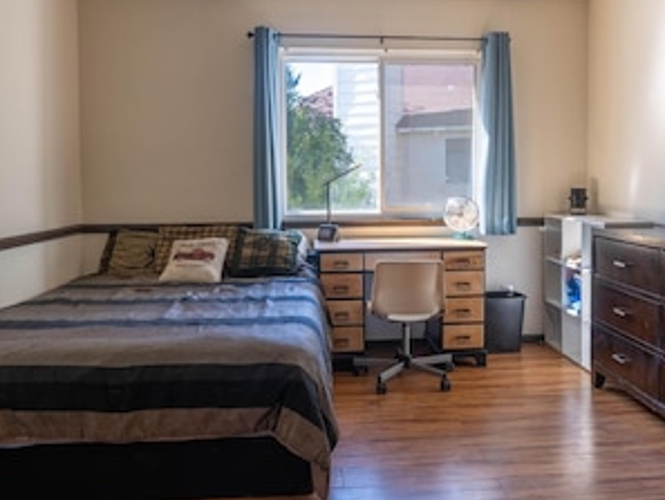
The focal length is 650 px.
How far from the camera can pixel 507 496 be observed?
2.44m

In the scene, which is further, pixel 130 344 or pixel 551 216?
pixel 551 216

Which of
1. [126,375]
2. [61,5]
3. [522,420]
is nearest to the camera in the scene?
[126,375]

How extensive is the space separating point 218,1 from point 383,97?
1.31 meters

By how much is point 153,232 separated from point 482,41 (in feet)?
8.60

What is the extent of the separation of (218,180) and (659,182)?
9.22 ft

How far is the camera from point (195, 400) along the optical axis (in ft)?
7.90

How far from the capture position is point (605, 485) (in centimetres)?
250

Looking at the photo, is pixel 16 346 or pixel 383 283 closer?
pixel 16 346

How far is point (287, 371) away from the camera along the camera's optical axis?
7.97ft

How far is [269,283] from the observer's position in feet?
12.4

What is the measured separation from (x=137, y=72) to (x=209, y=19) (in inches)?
23.8

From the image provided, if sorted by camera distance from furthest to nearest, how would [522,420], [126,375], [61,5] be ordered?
[61,5], [522,420], [126,375]

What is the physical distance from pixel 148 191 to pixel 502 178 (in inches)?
95.5

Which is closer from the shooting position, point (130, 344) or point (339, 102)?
point (130, 344)

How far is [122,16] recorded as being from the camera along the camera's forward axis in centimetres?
436

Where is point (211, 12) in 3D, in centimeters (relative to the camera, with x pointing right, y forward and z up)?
(-81, 437, 162)

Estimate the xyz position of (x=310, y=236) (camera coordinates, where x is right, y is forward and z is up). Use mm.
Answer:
(-144, 4590, 107)

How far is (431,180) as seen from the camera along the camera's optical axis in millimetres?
4679

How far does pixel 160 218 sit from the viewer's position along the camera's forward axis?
178 inches

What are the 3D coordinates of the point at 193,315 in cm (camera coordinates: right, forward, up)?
(-61, 298, -28)

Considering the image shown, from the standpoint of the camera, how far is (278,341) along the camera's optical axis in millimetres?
2528

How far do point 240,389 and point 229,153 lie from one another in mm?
2403
